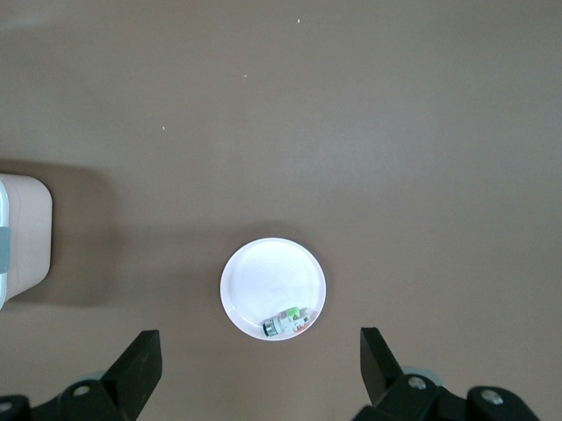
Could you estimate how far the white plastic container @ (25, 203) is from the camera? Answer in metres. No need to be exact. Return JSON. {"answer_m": 0.51}
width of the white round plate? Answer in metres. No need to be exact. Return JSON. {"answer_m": 0.18}
